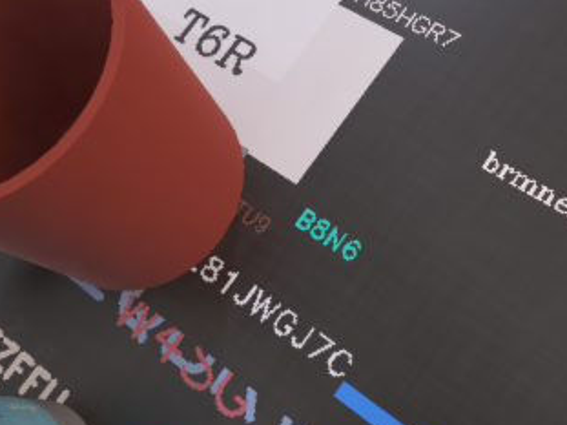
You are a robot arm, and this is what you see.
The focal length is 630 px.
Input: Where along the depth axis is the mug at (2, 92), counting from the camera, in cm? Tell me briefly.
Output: It's 20 cm away.
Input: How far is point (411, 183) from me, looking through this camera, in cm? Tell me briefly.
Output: It's 20 cm away.
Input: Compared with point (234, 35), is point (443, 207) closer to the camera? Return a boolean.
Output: true
